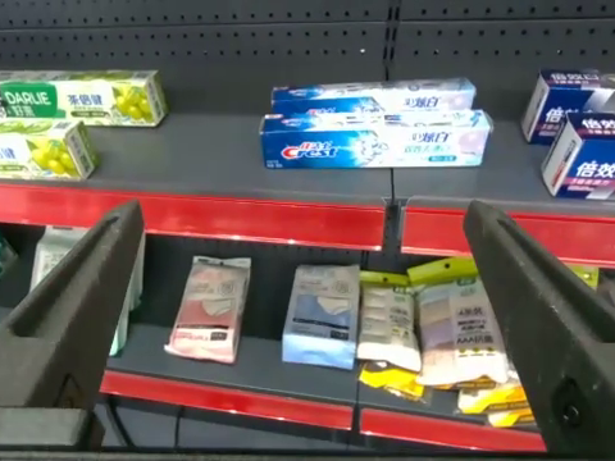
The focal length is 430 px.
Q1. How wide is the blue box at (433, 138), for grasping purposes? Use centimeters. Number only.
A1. 4.6

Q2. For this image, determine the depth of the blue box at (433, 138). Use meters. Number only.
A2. 0.371

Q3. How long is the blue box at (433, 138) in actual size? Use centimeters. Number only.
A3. 19.5

